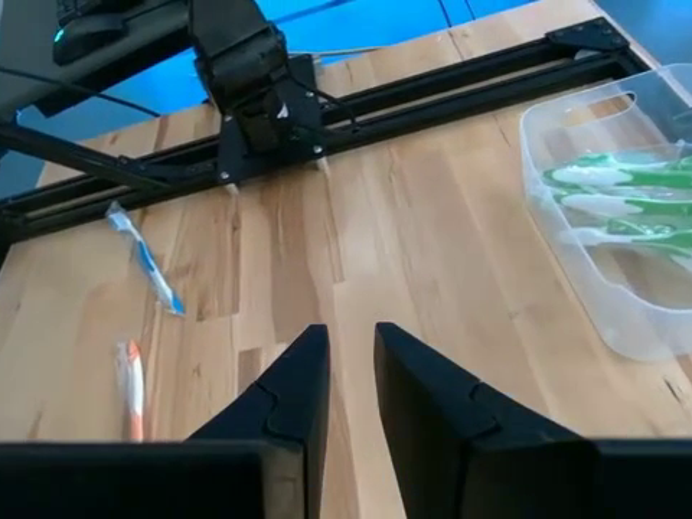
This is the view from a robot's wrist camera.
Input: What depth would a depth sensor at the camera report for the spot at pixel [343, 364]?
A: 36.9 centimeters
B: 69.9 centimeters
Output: A
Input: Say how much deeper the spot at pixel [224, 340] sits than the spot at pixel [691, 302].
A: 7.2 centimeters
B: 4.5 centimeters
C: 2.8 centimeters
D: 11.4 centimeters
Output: A
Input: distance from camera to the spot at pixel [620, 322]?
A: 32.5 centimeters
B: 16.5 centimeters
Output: A
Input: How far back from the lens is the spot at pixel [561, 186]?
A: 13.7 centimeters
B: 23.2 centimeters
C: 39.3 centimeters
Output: C
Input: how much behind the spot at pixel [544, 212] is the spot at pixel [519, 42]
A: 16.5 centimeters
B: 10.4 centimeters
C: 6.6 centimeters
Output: A
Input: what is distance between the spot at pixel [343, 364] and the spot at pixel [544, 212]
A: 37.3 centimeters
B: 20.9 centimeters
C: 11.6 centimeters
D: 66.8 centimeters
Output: B
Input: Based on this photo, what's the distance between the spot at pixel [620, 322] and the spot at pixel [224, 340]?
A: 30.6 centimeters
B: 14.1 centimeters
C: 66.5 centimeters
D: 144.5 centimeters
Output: A
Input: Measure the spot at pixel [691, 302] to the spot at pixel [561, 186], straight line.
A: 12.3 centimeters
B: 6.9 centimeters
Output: A
